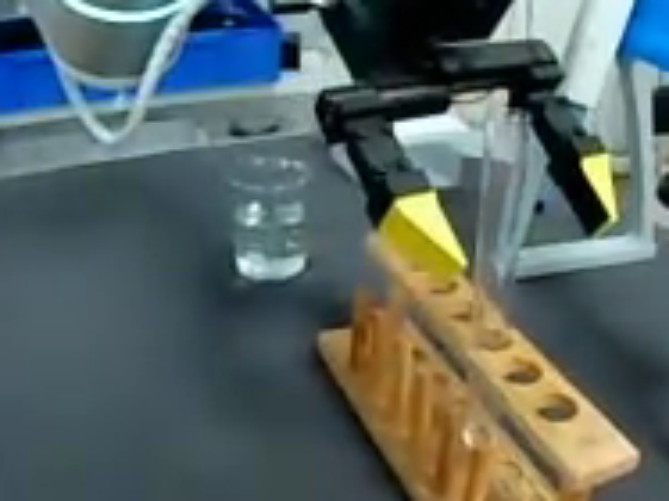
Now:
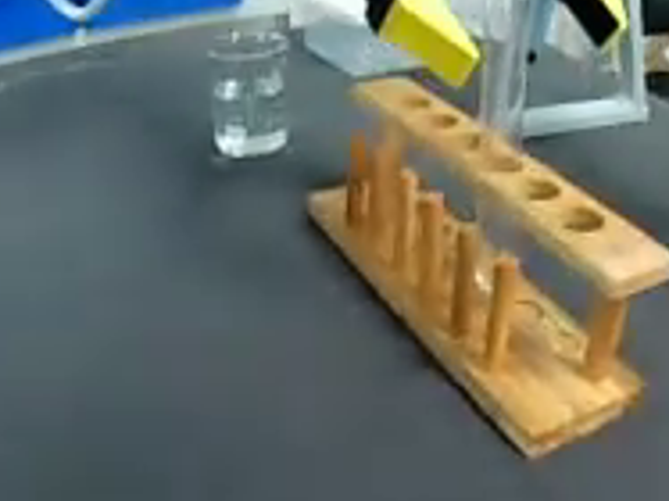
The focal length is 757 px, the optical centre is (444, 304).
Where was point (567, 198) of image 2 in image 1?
[546, 382]
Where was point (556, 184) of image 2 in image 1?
[539, 365]
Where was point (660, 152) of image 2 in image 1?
[660, 297]
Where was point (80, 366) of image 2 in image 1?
[95, 487]
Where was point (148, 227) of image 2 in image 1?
[166, 348]
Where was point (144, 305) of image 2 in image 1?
[157, 432]
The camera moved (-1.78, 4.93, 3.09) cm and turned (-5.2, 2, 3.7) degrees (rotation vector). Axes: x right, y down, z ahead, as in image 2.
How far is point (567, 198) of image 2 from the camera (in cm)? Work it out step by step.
In image 1: (546, 382)
Lens distortion: small
Without the rotation = (546, 382) rotated by (5.2, -2, -3.7) degrees = (521, 307)
Disparity in y = 307 - 198 = 109 px
Pixels from centre = 307 - 304 = 3 px
Depth = (focal length * move down - pixels from centre * move ahead) / disparity = (757 * 4.93 - 3 * 3.09) / 109 = (3732.01 - 9.27) / 109 = 3722.74 / 109 = 34.2 cm
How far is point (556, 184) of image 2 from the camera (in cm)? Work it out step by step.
In image 1: (539, 365)
Lens distortion: small
Without the rotation = (539, 365) rotated by (5.2, -2, -3.7) degrees = (514, 291)
Disparity in y = 291 - 184 = 107 px
Pixels from centre = 291 - 304 = -13 px
Depth = (focal length * move down - pixels from centre * move ahead) / disparity = (757 * 4.93 - (-13) * 3.09) / 107 = (3732.01 - (-40.17)) / 107 = 3772.18 / 107 = 35.3 cm
